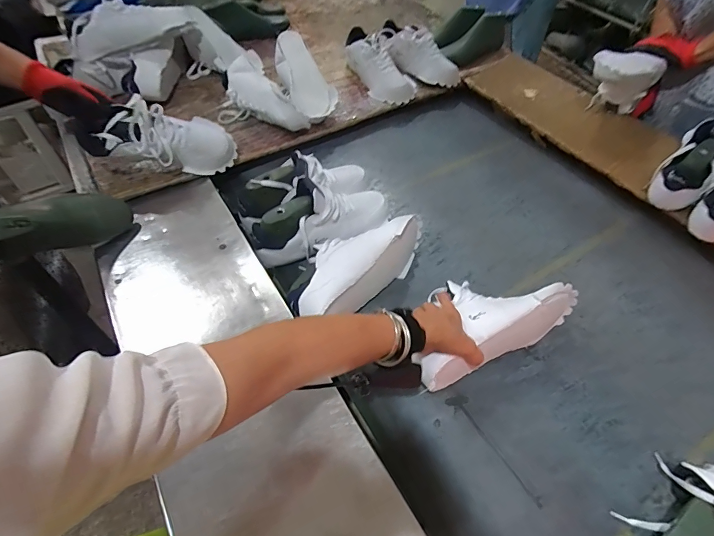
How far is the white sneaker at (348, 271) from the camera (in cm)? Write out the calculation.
Edges: (294, 300), (414, 255)
Real size across the view ≈ 22.2 cm
Size in the image = sqrt((414 - 294)^2 + (300 - 255)^2) = 128 px
Focal length ≈ 390 px
Depth = focal length * real size / size in the image = 390 * 22.2 / 128 = 67.6 cm
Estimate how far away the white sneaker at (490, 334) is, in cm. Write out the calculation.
Edges: (412, 361), (571, 283)
Real size across the view ≈ 27.7 cm
Size in the image = sqrt((571 - 412)^2 + (361 - 283)^2) = 177 px
Depth = focal length * real size / size in the image = 390 * 27.7 / 177 = 61.0 cm
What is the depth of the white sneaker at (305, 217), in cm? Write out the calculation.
Edges: (254, 248), (381, 193)
Real size across the view ≈ 25.7 cm
Size in the image = sqrt((381 - 254)^2 + (248 - 193)^2) = 138 px
Depth = focal length * real size / size in the image = 390 * 25.7 / 138 = 72.6 cm
